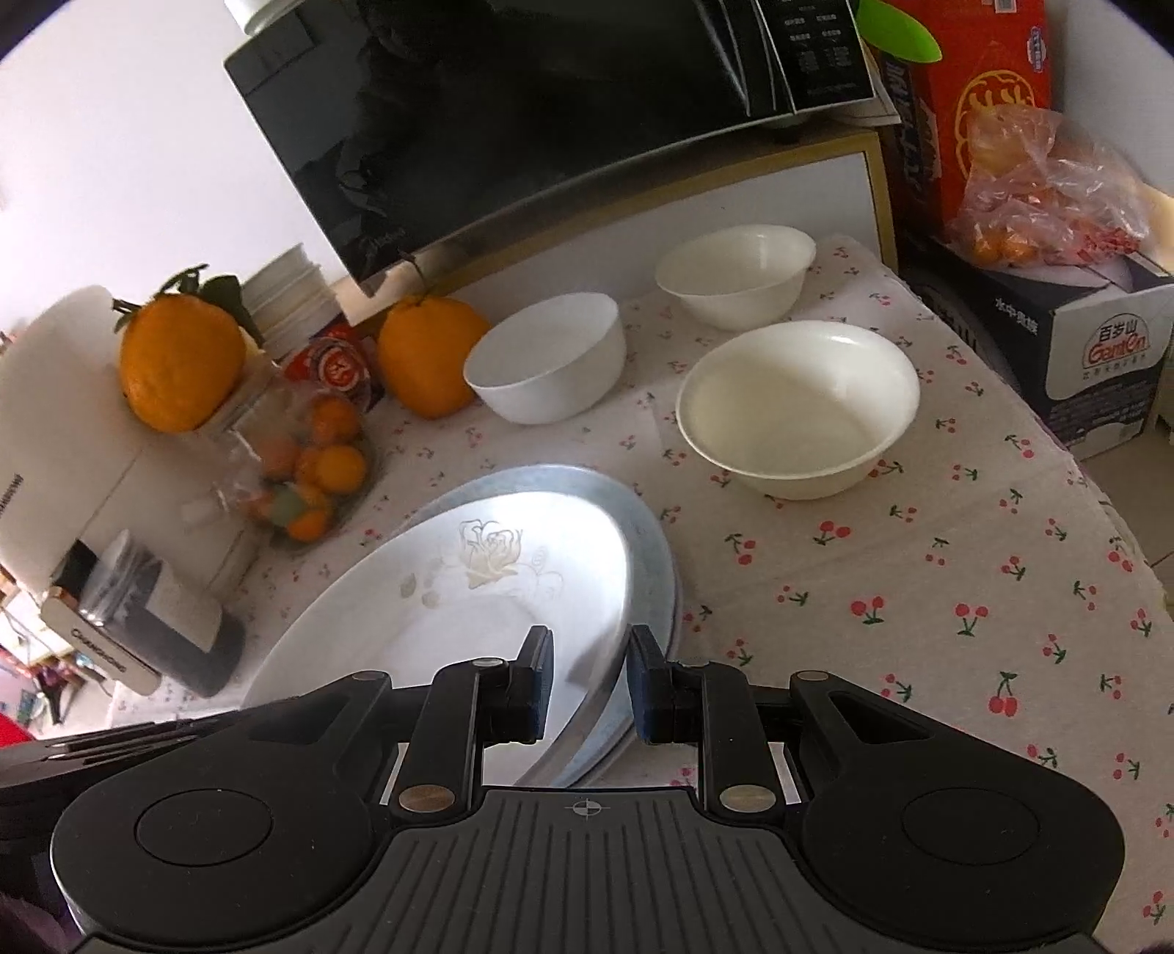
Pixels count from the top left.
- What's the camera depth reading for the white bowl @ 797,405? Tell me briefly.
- From where the picture was taken, the white bowl @ 797,405 is about 27.2 centimeters away.
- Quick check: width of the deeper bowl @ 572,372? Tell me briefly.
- The deeper bowl @ 572,372 is approximately 9.7 centimeters in width.
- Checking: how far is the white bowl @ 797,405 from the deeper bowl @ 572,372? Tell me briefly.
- distance from the white bowl @ 797,405 to the deeper bowl @ 572,372 is roughly 12.8 centimeters
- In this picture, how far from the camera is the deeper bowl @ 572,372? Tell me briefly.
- From where the picture was taken, the deeper bowl @ 572,372 is about 31.0 centimeters away.
